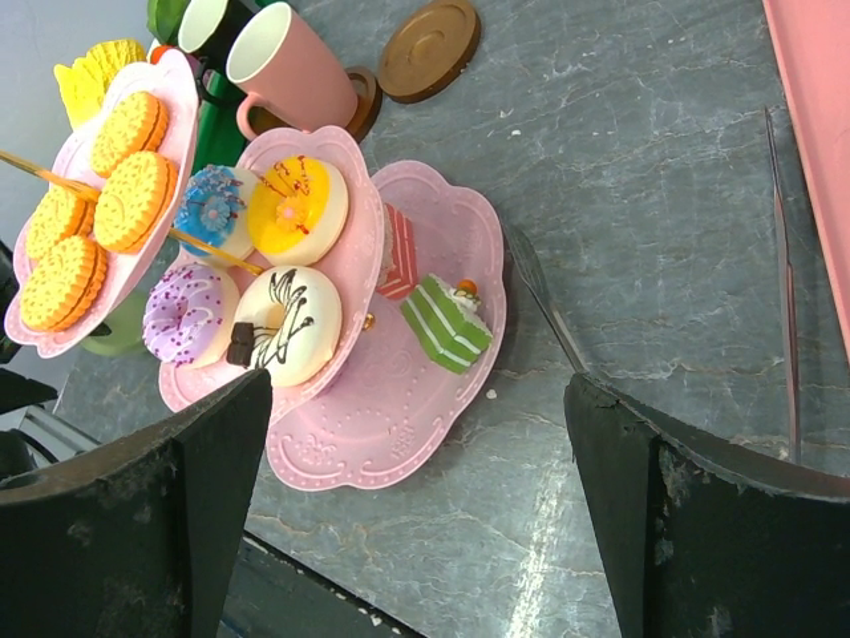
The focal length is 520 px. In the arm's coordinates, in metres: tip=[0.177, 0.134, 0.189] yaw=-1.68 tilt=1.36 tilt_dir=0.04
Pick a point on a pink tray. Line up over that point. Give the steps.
Pink tray: pixel (169, 80)
Going straight down, the gripper lands at: (599, 465)
Gap right in the image ≈ -0.115 m
Gap up in the image ≈ 0.161 m
Image right, in the arm's axes = (cos(yaw), sin(yaw)) = (cos(-1.68), sin(-1.68)) = (-0.109, -0.994)
Image up, in the arm's axes = (-sin(yaw), cos(yaw)) = (0.994, -0.109)
Move = gap right * image right + gap up * image up = -0.115 * (-0.109, -0.994) + 0.161 * (0.994, -0.109) = (0.173, 0.097) m
Target = tip + move = (0.177, 0.134) + (0.173, 0.097) = (0.350, 0.231) m
Length of the move = sqrt(0.173^2 + 0.097^2) = 0.198 m
Lined up before the move (within 0.02 m)? 0.198 >= 0.02, so no
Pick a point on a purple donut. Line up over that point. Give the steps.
Purple donut: pixel (190, 302)
Going straight down, the gripper lands at: (599, 465)
Gap right in the image ≈ -0.195 m
Gap up in the image ≈ 0.098 m
Image right, in the arm's axes = (cos(yaw), sin(yaw)) = (cos(-1.68), sin(-1.68)) = (-0.109, -0.994)
Image up, in the arm's axes = (-sin(yaw), cos(yaw)) = (0.994, -0.109)
Move = gap right * image right + gap up * image up = -0.195 * (-0.109, -0.994) + 0.098 * (0.994, -0.109) = (0.119, 0.183) m
Target = tip + move = (0.177, 0.134) + (0.119, 0.183) = (0.296, 0.317) m
Length of the move = sqrt(0.119^2 + 0.183^2) = 0.218 m
Lined up before the move (within 0.02 m)? 0.218 >= 0.02, so no
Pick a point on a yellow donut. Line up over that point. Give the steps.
Yellow donut: pixel (299, 200)
Going straight down, the gripper lands at: (599, 465)
Gap right in the image ≈ -0.103 m
Gap up in the image ≈ 0.135 m
Image right, in the arm's axes = (cos(yaw), sin(yaw)) = (cos(-1.68), sin(-1.68)) = (-0.109, -0.994)
Image up, in the arm's axes = (-sin(yaw), cos(yaw)) = (0.994, -0.109)
Move = gap right * image right + gap up * image up = -0.103 * (-0.109, -0.994) + 0.135 * (0.994, -0.109) = (0.145, 0.088) m
Target = tip + move = (0.177, 0.134) + (0.145, 0.088) = (0.322, 0.222) m
Length of the move = sqrt(0.145^2 + 0.088^2) = 0.170 m
Lined up before the move (within 0.02 m)? 0.170 >= 0.02, so no
